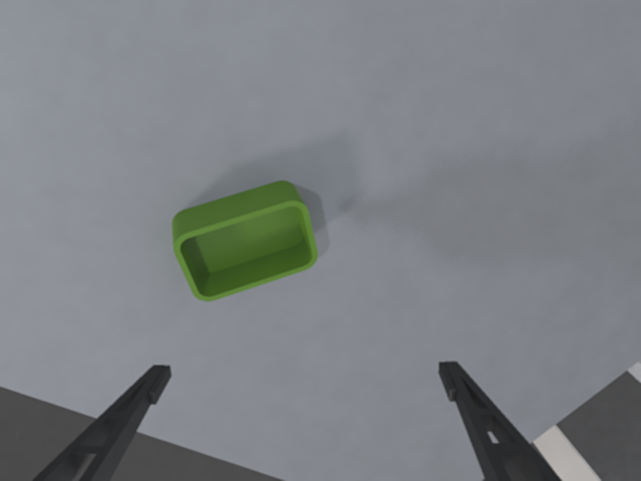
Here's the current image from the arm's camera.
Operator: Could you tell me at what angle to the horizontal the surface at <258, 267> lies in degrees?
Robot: 90
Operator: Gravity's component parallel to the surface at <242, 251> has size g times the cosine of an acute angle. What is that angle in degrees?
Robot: 90
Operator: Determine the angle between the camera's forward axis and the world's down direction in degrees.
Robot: 36
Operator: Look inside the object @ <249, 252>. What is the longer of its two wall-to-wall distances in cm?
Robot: 9.7
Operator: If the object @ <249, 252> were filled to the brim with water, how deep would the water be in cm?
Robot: 3.2
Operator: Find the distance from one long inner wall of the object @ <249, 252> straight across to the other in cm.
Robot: 5.9
